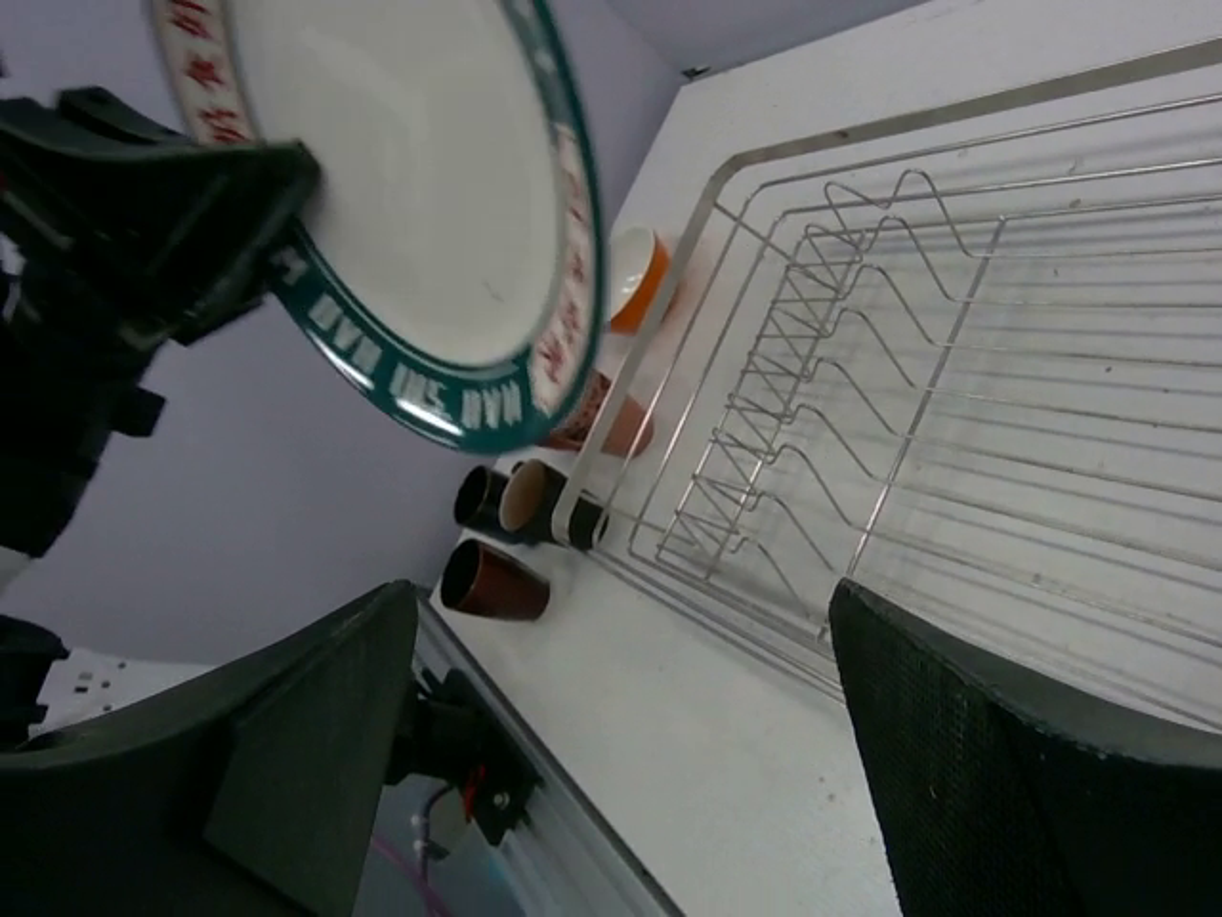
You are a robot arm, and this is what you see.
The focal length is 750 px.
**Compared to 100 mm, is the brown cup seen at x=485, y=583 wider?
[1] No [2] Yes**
[1]

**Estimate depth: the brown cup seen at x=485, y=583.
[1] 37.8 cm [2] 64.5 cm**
[2]

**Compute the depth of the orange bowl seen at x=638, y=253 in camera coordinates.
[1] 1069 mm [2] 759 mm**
[2]

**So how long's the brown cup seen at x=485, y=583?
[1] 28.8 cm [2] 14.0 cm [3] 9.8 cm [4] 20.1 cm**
[3]

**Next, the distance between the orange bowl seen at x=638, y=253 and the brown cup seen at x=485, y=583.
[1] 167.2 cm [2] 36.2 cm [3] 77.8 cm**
[2]

